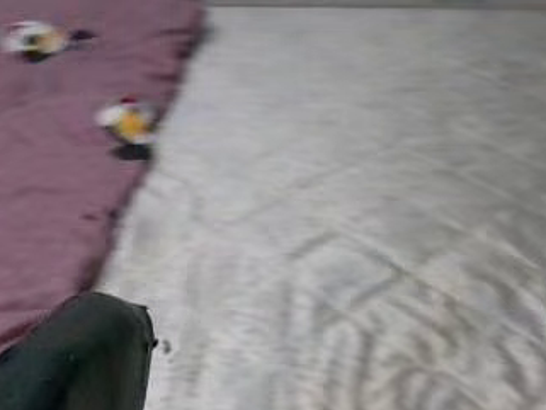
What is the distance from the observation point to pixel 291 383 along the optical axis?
58.4 cm

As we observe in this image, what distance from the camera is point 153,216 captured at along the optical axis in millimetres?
799

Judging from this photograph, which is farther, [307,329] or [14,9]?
[14,9]

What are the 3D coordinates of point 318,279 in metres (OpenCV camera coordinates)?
(0.047, 0.076, 0.695)

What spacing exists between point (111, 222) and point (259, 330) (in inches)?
9.33

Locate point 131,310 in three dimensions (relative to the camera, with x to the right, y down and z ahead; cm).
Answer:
(-1.9, 1.4, 9.4)

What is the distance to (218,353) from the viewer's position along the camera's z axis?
2.028 feet

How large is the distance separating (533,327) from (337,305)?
7.25 inches

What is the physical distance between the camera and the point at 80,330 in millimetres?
81

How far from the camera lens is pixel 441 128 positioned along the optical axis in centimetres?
94.1

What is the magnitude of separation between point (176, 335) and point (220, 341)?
42mm

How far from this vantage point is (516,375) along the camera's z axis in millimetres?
577

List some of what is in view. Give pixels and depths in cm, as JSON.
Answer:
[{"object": "mattress", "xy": [460, 298], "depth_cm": 66.2}]

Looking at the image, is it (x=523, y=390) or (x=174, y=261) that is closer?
(x=523, y=390)

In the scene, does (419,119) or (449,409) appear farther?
(419,119)

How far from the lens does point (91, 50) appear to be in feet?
3.630

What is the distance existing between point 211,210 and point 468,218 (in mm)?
291

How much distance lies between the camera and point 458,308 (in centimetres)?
65.1
